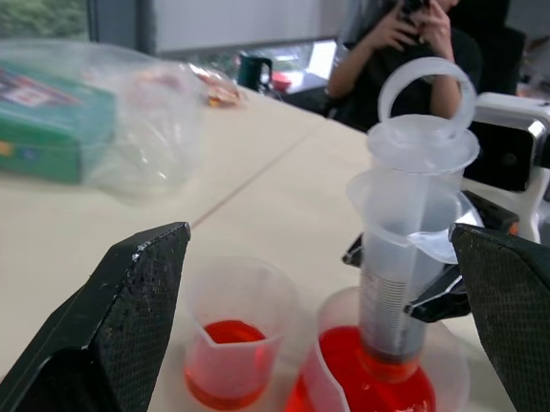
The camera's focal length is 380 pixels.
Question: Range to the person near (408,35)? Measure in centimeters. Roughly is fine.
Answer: About 97 cm from the camera.

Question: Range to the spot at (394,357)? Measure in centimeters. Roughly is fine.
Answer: About 19 cm from the camera.

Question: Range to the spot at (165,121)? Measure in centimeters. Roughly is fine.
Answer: About 50 cm from the camera.

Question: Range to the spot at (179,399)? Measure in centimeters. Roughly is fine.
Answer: About 26 cm from the camera.

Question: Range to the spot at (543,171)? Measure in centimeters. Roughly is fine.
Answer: About 19 cm from the camera.

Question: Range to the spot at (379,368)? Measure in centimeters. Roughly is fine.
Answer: About 20 cm from the camera.

